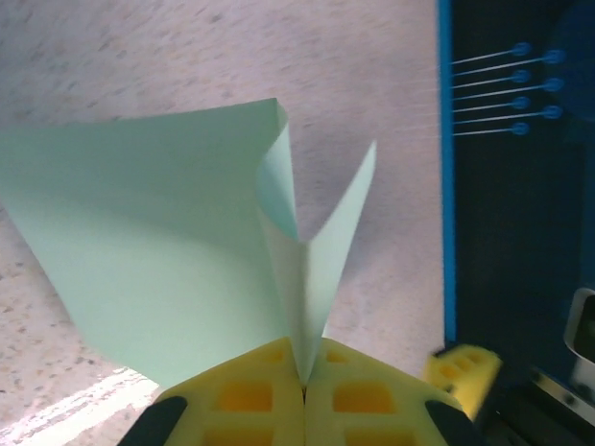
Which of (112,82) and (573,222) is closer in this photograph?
(112,82)

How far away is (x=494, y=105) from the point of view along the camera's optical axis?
56.5cm

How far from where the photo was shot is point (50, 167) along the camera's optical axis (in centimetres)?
15.8

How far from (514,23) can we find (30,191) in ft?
2.07

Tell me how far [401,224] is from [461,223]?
0.24 metres

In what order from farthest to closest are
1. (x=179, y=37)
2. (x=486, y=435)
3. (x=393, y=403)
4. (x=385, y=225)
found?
(x=385, y=225), (x=486, y=435), (x=179, y=37), (x=393, y=403)

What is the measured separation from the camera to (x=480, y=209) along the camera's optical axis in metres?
0.61

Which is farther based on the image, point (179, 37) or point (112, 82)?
point (179, 37)

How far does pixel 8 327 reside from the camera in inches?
5.90

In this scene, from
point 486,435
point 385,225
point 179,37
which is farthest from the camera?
point 385,225

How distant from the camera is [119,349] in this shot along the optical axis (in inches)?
7.27

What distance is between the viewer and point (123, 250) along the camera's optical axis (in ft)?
0.58

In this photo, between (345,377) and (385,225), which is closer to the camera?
(345,377)

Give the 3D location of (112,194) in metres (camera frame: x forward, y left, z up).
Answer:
(0.173, 0.086, 0.013)

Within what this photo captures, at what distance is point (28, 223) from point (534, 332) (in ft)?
2.26

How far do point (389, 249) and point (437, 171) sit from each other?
18.0 centimetres

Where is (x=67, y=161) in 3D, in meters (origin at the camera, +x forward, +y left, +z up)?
(0.163, 0.101, 0.027)

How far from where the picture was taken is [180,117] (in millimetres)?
202

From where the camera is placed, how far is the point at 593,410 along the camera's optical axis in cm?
20.3

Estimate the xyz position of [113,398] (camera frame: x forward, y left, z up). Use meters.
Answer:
(0.184, 0.091, -0.087)

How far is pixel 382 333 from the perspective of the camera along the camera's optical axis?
0.42 m

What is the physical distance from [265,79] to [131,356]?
0.624 ft

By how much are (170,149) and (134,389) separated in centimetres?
12.6
